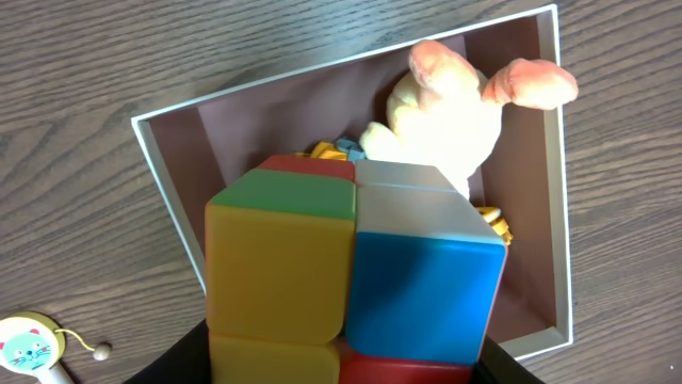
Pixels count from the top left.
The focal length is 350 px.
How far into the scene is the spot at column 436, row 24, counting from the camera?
Approximately 231mm.

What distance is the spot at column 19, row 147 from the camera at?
Approximately 228mm.

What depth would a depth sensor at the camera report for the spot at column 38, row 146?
Approximately 229mm.

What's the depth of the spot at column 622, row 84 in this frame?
Approximately 256mm.

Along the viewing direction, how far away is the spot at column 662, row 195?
Approximately 289mm.

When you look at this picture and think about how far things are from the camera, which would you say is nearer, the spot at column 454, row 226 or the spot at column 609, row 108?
The spot at column 454, row 226.

